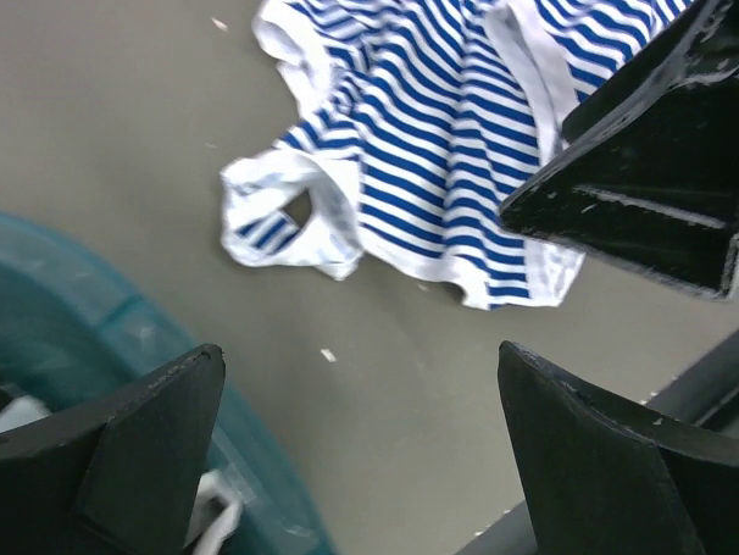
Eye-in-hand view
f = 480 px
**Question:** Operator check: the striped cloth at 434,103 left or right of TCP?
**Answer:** Right

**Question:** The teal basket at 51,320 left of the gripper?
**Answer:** Yes

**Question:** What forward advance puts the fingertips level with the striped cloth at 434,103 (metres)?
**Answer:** About 0.155 metres

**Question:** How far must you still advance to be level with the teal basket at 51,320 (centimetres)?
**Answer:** About 1.3 centimetres

